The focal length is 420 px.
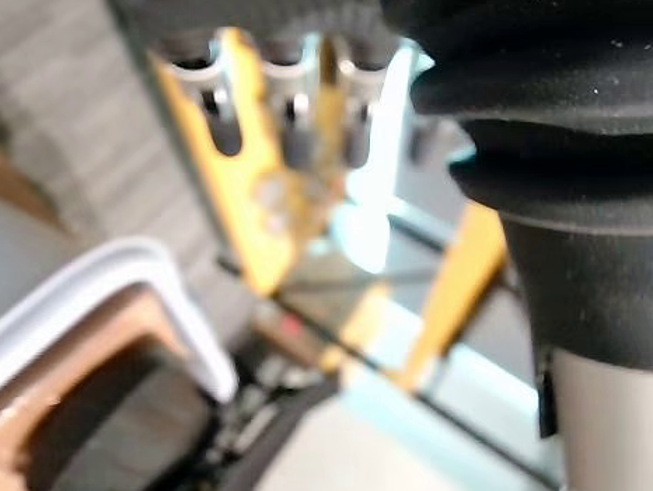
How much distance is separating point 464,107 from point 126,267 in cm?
28.3

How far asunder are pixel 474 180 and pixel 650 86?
0.086 feet

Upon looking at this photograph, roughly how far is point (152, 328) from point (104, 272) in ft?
0.271

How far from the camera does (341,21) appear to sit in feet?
0.301

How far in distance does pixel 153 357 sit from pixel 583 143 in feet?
1.115

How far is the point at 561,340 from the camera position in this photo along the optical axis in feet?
0.248

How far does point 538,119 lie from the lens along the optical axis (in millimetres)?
57

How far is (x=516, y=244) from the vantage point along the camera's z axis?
7.5 centimetres

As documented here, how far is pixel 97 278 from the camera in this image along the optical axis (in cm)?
27.7

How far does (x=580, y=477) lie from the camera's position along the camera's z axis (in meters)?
0.086

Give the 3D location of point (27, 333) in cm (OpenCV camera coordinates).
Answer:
(-18.3, 5.3, 25.1)

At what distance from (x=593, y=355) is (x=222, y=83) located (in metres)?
0.119

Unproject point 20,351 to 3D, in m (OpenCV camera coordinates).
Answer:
(-0.186, 0.064, 0.250)

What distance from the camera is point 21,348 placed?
250 millimetres

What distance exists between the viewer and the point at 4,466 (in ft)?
0.920

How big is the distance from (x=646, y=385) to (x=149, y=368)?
1.072ft

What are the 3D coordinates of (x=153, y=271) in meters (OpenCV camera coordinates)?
(-0.135, 0.020, 0.325)

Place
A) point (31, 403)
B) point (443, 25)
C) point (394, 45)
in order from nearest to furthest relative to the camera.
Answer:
1. point (443, 25)
2. point (394, 45)
3. point (31, 403)

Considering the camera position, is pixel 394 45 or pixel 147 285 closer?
pixel 394 45

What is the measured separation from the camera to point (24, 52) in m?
0.631

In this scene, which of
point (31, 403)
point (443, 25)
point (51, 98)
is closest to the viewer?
point (443, 25)

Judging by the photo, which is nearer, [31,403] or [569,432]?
[569,432]

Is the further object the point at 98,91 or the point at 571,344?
the point at 98,91
